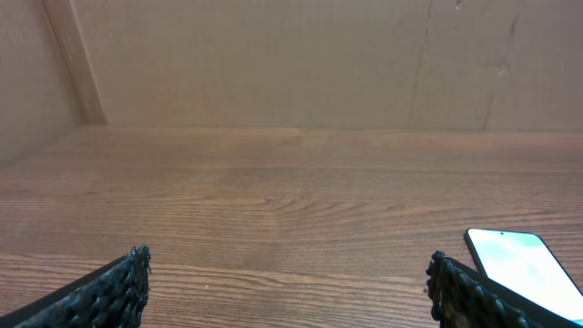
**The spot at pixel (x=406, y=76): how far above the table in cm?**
10.5

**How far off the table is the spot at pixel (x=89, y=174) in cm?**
0.0

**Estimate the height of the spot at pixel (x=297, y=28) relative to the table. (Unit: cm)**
19.2

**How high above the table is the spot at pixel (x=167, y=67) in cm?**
12.9

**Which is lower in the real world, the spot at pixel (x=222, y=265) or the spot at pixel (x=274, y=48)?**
spot at pixel (x=222, y=265)

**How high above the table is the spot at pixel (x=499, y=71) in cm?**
11.2

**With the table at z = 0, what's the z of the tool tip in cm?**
17.0

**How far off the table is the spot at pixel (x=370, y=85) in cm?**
8.9

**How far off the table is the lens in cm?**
24.7

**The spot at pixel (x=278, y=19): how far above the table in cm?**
20.9

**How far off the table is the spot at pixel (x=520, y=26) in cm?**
18.7

